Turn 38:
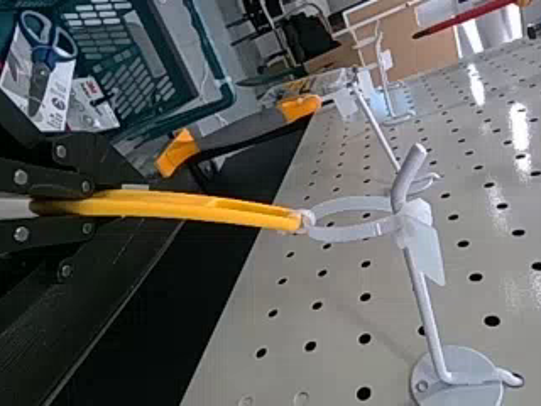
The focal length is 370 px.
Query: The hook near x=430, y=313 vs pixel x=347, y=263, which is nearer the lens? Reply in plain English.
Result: The nearer one is the hook near x=430, y=313.
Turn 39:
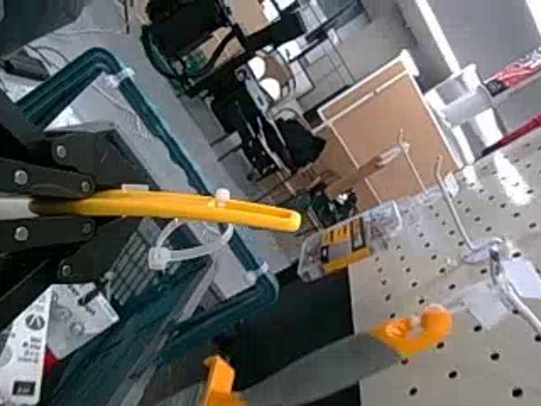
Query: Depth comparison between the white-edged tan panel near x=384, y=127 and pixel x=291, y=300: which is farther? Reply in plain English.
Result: The white-edged tan panel near x=384, y=127 is farther.
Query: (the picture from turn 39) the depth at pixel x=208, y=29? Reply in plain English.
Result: Looks like 45.3 cm.
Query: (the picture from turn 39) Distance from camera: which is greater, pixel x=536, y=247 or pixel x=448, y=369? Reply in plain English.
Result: I'd go with pixel x=536, y=247.
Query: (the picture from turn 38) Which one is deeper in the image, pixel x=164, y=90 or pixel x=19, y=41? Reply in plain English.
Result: That's pixel x=164, y=90.
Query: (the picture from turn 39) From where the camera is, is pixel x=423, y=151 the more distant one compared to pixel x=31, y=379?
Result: yes
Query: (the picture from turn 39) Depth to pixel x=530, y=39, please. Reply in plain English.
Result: Pixel x=530, y=39 sits about 311.4 cm away.
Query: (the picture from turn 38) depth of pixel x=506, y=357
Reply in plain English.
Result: Roughly 13.9 cm from the viewpoint.
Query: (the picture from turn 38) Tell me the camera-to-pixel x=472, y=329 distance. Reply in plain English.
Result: 15.7 cm from the camera.
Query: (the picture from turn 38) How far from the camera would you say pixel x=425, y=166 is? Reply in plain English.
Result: Its depth is about 30.4 cm.
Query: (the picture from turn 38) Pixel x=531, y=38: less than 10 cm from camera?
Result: no
